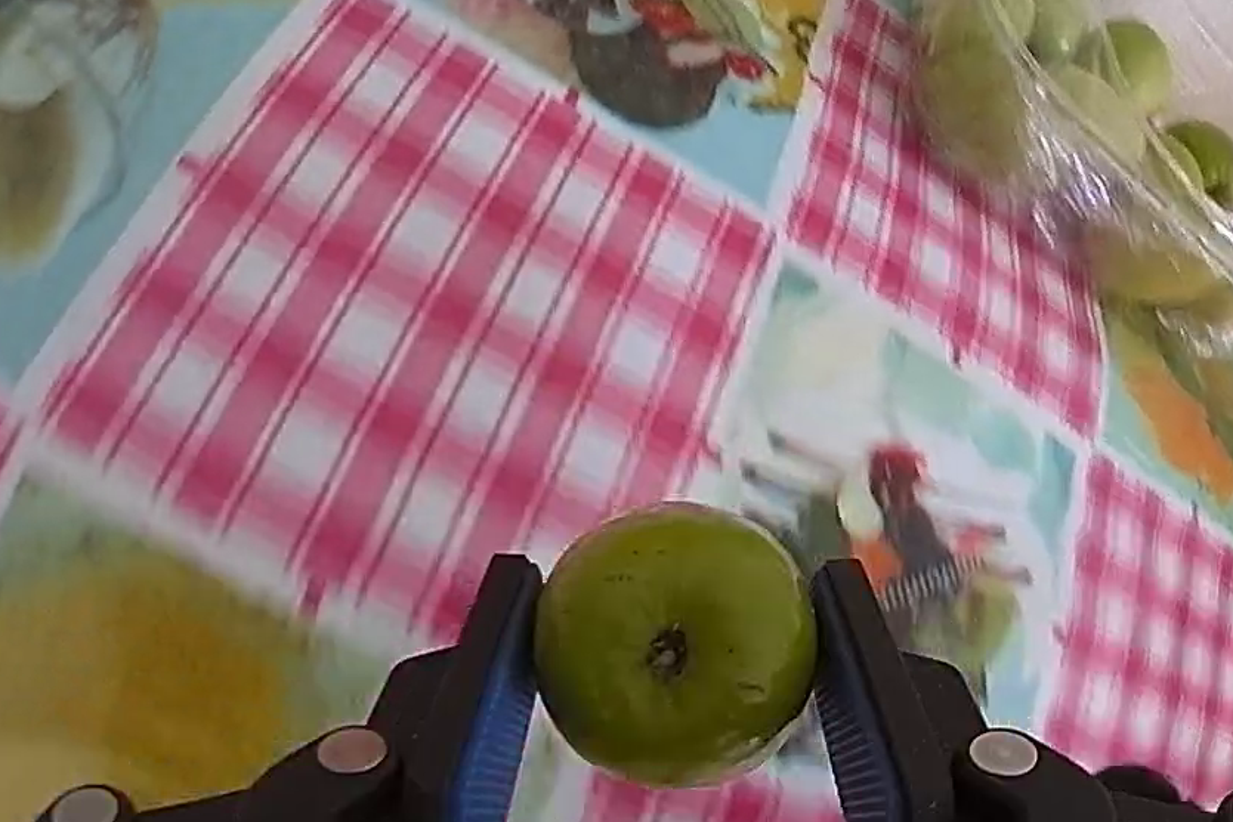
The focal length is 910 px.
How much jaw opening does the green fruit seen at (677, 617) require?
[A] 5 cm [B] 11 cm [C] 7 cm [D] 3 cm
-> D
